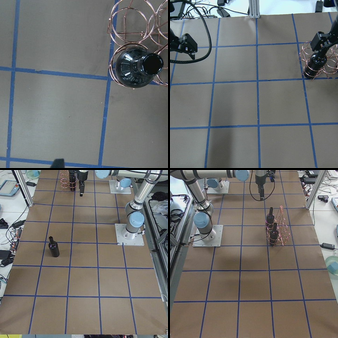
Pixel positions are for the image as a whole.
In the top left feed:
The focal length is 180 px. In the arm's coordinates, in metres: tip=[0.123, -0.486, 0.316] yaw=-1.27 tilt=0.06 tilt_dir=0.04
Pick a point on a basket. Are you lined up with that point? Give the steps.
Basket: at (136, 15)
Where the gripper would land: (108, 112)
Offset right in the image: about 0.073 m
Offset up in the image: about 0.242 m
Image right, in the arm's axes = (cos(yaw), sin(yaw)) = (cos(-1.27), sin(-1.27)) = (0.296, -0.955)
Image up, in the arm's axes = (-sin(yaw), cos(yaw)) = (0.955, 0.296)
Move = offset right * image right + offset up * image up = 0.073 * (0.296, -0.955) + 0.242 * (0.955, 0.296) = (0.253, 0.002) m
New position = tip + move = (0.123, -0.486) + (0.253, 0.002) = (0.376, -0.484) m
Distance to move = sqrt(0.253^2 + 0.002^2) = 0.253 m
Lined up (within 0.02 m)? 0.253 >= 0.02, so no
